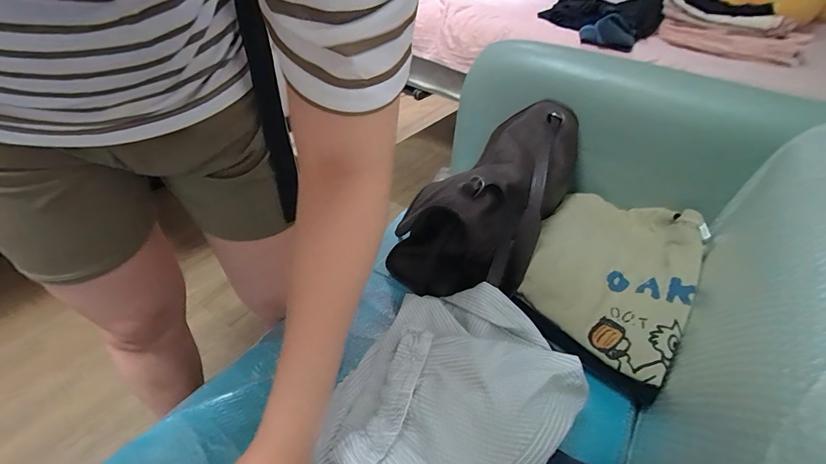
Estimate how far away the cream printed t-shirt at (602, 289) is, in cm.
57.2
